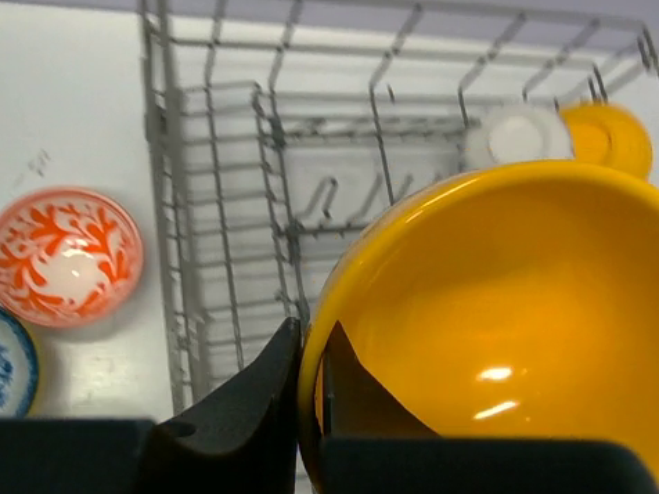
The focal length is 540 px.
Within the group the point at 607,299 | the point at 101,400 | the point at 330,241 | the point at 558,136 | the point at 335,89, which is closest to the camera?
the point at 607,299

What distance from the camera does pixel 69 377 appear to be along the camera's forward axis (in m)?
0.45

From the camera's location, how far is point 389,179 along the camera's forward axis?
573 millimetres

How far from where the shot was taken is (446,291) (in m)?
0.18

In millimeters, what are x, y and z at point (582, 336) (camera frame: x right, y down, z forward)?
(81, 29, 172)

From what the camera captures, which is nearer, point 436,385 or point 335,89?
point 436,385

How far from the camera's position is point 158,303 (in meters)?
0.49

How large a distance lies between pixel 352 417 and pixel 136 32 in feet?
1.89

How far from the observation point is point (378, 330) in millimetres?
177

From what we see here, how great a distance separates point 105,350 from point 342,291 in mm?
400

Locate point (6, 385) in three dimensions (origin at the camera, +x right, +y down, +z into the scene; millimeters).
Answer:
(-245, 105, 407)

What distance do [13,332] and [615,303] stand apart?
39.6 cm

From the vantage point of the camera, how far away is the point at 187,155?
1.706 feet

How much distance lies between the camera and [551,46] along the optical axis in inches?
28.30

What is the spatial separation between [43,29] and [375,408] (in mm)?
585

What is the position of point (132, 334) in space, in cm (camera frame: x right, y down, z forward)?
(-17.2, 7.6, 47.1)

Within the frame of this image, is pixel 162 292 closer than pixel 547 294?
No

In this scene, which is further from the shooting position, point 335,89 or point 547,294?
point 335,89

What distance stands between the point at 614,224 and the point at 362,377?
0.09 metres

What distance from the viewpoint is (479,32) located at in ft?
2.22

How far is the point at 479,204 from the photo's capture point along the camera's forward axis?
6.19 inches

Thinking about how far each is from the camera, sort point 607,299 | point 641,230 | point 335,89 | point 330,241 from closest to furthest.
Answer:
point 641,230 < point 607,299 < point 330,241 < point 335,89

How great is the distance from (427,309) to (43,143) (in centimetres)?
45.1
